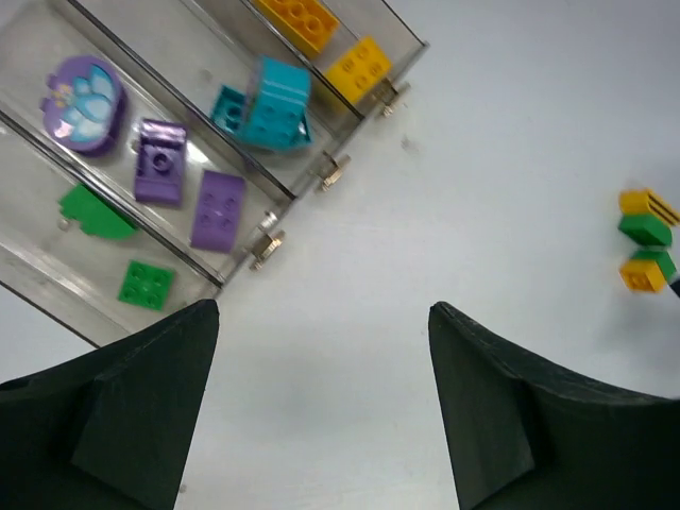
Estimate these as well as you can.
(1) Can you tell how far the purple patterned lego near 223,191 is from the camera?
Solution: approximately 0.311 metres
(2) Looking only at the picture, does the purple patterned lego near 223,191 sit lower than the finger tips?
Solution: no
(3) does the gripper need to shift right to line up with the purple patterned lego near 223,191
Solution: no
